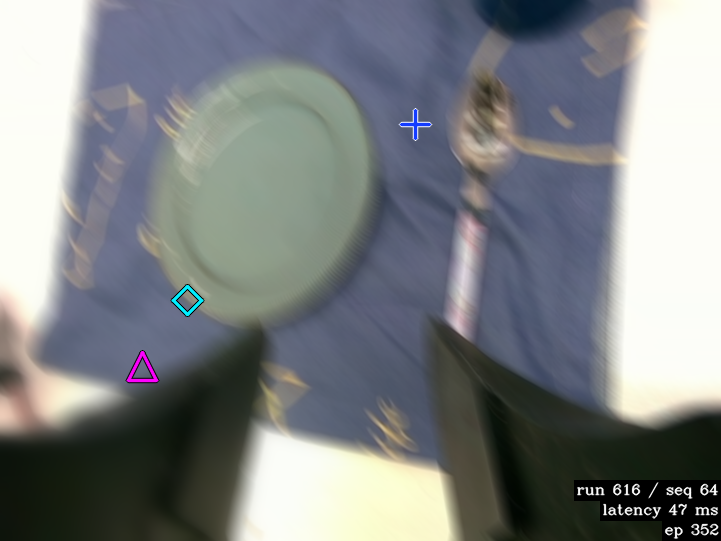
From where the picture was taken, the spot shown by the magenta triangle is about 41.2 cm away.
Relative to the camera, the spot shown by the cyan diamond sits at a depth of 38.3 cm.
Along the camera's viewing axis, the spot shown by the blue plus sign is 32.6 cm out.
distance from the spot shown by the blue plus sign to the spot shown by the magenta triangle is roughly 32.4 cm
